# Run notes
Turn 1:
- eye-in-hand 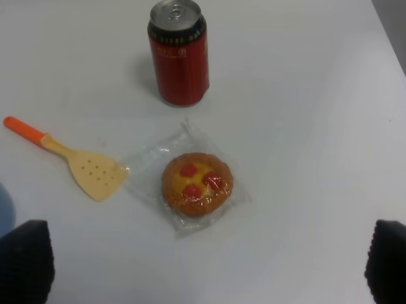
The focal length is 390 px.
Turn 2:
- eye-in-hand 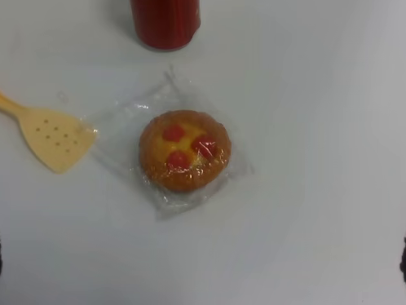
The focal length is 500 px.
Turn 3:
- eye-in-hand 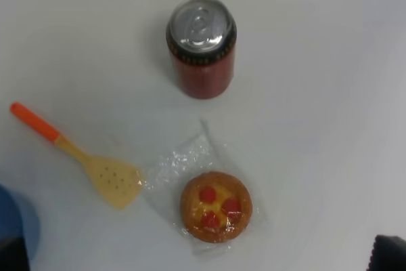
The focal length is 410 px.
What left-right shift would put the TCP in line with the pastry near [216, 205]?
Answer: right 1.2 inches
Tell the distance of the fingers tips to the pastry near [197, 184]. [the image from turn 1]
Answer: 10.5 inches
